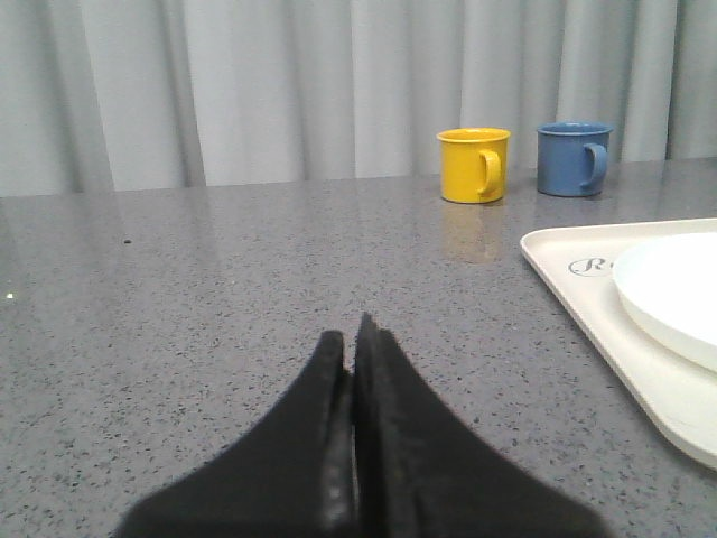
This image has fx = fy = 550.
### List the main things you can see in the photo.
two mugs, a tray, a plate, a speckled countertop, a dark gripper

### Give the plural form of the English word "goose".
The plural of "goose" is "geese".

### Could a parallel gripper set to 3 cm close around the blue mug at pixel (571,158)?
No.

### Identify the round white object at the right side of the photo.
It looks like a white plate.

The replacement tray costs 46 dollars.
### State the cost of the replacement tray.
46 dollars

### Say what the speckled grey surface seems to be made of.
stone or a stone-like laminate

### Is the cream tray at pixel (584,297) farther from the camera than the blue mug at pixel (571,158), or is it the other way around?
That would be the blue mug.

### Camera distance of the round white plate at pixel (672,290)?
Maybe 35.2 cm.

